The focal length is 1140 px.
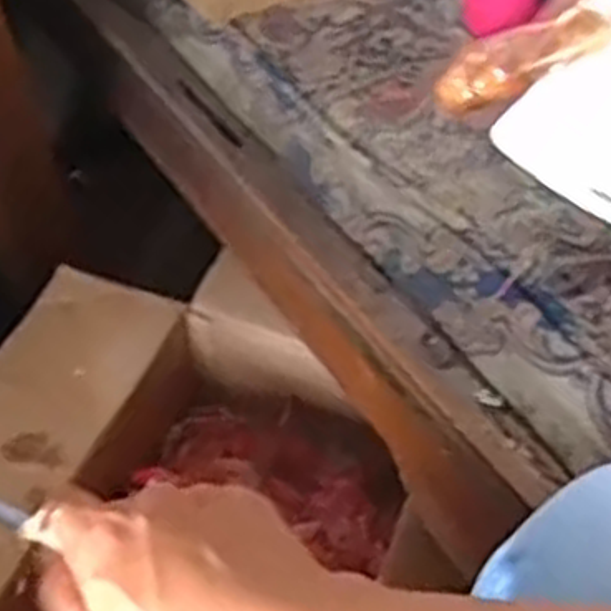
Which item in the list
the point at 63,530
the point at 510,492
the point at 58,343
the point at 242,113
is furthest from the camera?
the point at 58,343

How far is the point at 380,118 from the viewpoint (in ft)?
2.631

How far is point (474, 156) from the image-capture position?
78.1 cm

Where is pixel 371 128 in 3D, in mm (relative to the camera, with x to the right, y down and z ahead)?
(46, -125, 798)

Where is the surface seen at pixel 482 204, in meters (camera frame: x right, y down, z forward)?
(0.119, -0.068, 0.760)

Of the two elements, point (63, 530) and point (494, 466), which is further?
point (494, 466)

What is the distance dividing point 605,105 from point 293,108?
232 millimetres

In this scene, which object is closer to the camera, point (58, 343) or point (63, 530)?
point (63, 530)

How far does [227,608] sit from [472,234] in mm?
389

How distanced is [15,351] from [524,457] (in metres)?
0.456

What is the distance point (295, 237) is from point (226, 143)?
0.110m

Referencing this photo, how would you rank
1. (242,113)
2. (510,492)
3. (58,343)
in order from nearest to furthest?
(510,492) → (242,113) → (58,343)

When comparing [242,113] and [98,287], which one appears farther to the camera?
[98,287]

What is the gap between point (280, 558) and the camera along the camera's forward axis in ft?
1.385

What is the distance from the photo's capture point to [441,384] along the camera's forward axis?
2.399 feet

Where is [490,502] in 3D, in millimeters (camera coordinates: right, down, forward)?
(115, 122, 714)

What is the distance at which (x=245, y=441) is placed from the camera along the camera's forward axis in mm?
1022

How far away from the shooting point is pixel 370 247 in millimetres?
791

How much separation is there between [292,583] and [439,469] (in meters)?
0.360

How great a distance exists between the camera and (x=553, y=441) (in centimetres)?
68.3

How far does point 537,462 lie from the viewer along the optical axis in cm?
68.8

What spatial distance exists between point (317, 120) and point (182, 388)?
282 millimetres

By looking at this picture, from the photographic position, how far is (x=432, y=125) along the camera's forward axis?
80.1 centimetres
